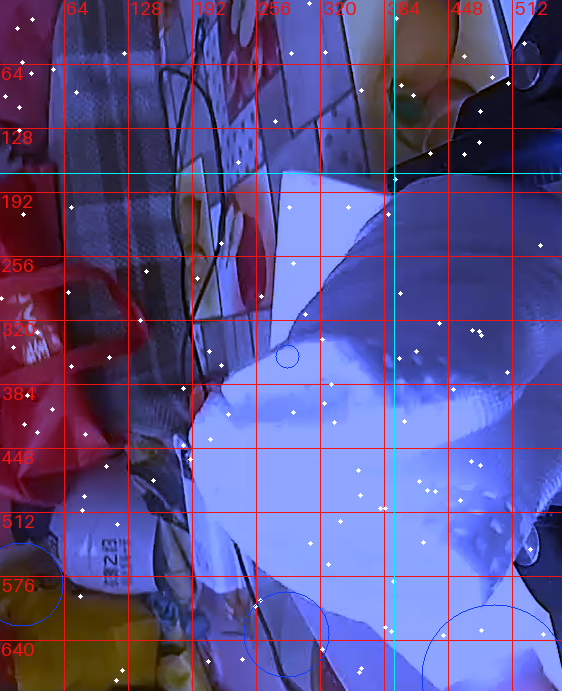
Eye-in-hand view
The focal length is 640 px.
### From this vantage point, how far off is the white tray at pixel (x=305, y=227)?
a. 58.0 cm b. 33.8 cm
b. 33.8 cm

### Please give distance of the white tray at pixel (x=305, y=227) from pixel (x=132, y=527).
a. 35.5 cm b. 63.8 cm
b. 63.8 cm

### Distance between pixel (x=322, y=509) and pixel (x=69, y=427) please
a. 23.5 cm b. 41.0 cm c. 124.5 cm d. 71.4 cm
d. 71.4 cm

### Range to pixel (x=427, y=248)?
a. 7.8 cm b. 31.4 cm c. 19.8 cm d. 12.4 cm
a. 7.8 cm

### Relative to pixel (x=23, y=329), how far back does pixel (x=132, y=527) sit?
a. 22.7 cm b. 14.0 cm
b. 14.0 cm

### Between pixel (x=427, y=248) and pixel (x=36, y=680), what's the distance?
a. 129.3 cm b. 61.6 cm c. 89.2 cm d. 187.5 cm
c. 89.2 cm

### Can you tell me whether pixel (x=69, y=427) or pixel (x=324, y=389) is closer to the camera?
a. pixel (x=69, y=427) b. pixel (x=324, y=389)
b. pixel (x=324, y=389)

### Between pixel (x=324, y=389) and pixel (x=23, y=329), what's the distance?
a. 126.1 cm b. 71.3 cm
b. 71.3 cm

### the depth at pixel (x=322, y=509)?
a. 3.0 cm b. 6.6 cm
b. 6.6 cm

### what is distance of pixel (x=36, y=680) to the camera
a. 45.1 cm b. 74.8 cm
b. 74.8 cm

